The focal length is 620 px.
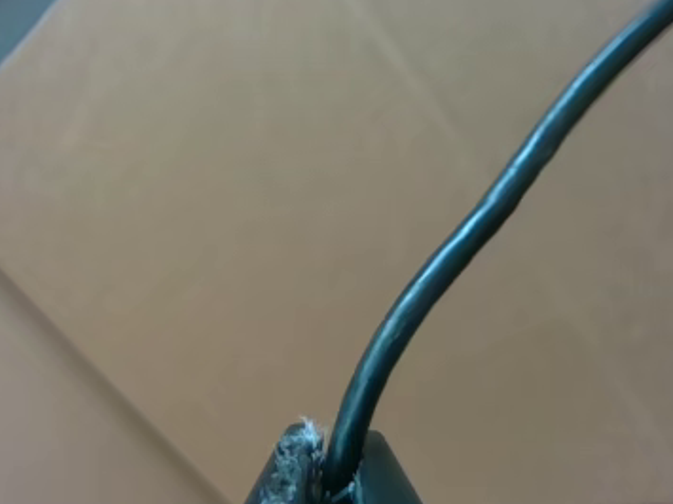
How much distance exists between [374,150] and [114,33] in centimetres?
26.3

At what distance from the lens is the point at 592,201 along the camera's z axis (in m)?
0.462

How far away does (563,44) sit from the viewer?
1.323ft

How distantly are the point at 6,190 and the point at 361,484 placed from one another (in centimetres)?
82.5

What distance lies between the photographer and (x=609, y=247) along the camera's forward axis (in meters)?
0.478

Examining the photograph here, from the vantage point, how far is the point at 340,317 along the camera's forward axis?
652 millimetres

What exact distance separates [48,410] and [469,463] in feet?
2.139

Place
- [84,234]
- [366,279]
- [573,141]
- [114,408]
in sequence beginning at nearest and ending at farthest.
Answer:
[573,141]
[366,279]
[84,234]
[114,408]

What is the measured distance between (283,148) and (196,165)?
109 millimetres

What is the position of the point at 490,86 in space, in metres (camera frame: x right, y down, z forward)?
(0.112, -0.120, 0.440)

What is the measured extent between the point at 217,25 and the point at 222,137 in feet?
0.349

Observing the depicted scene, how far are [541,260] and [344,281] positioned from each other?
0.197 metres

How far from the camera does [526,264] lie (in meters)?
0.517

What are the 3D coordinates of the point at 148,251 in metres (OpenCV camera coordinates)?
(-0.219, -0.002, 0.725)

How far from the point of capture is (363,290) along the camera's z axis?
0.615 meters

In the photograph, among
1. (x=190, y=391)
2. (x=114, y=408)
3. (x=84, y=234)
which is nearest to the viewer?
(x=84, y=234)

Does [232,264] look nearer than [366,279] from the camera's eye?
No

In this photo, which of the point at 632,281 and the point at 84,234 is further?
the point at 84,234

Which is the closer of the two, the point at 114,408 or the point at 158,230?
the point at 158,230

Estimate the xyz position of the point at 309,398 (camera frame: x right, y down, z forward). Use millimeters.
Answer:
(-32, 180, 762)

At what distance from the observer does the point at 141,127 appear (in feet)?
2.006

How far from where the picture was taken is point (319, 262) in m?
0.619

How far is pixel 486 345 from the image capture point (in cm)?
59.0
